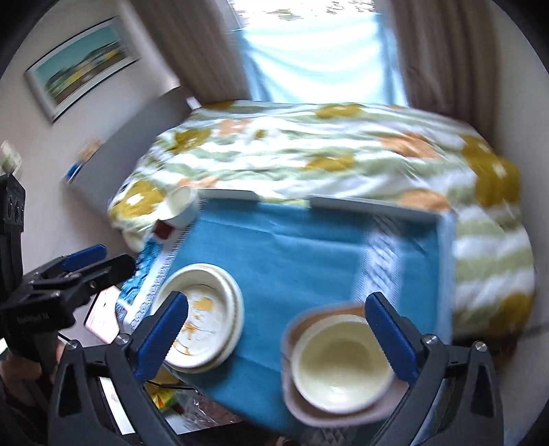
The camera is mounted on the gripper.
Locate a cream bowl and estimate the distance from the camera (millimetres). (x=340, y=367), 202 millimetres
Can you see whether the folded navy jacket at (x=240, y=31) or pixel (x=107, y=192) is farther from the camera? not in the image
